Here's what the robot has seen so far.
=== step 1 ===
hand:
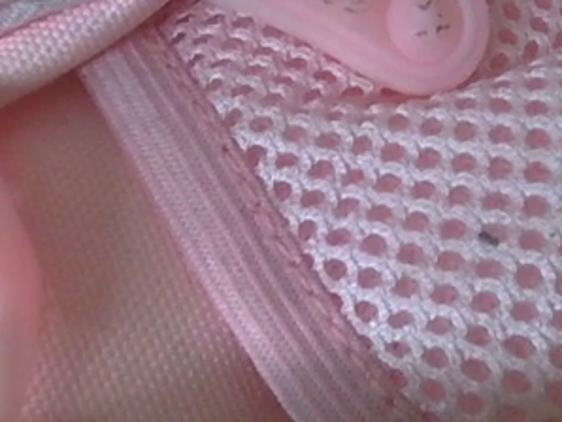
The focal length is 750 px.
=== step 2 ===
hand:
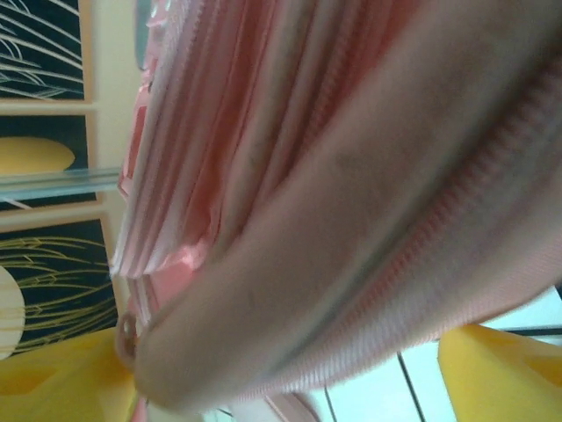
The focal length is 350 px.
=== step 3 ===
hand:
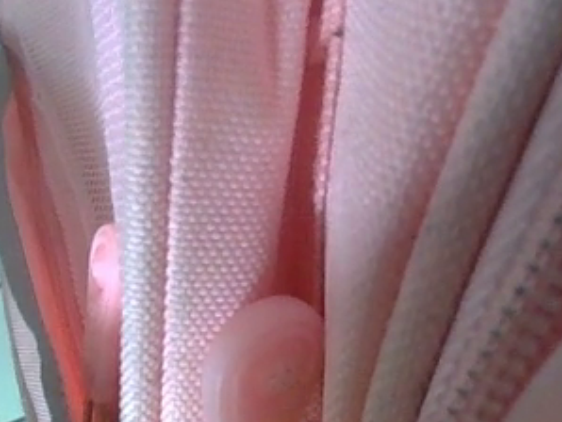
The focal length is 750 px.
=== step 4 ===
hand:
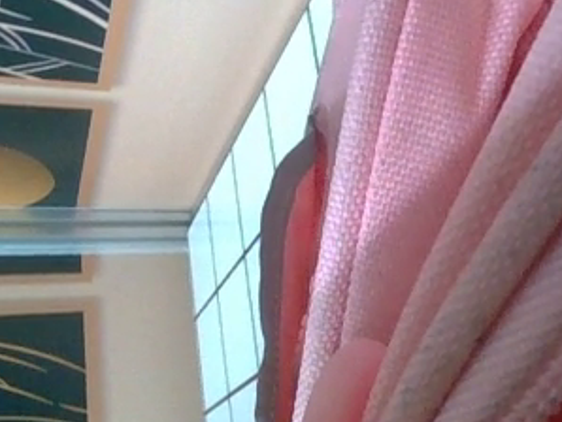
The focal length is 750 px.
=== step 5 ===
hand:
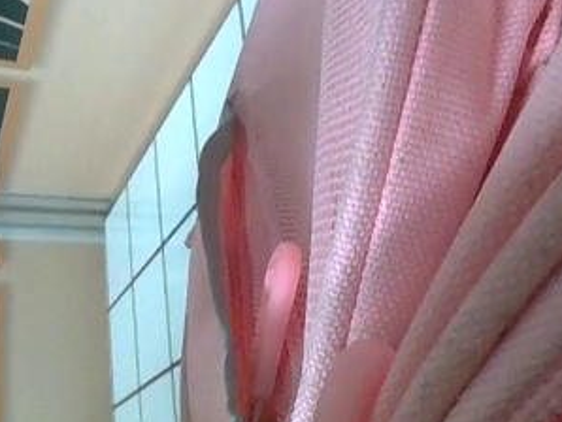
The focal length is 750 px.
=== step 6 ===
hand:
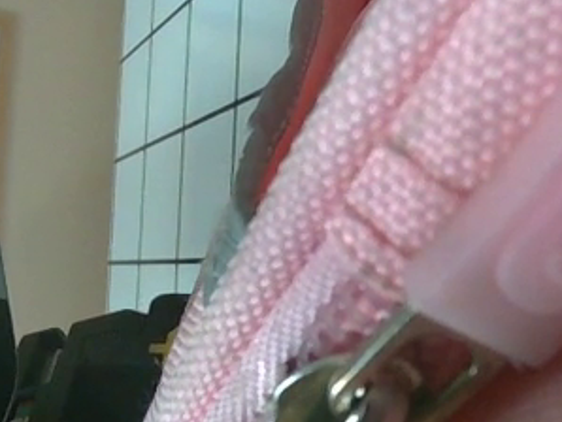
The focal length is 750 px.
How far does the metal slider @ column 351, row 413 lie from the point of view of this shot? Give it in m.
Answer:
0.066 meters
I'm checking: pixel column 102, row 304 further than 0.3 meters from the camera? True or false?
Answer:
true
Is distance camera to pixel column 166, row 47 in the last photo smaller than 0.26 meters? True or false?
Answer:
false
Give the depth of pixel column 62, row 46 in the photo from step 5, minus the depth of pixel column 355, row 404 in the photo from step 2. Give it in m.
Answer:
0.340 meters
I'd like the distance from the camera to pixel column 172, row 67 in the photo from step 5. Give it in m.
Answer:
0.603 meters
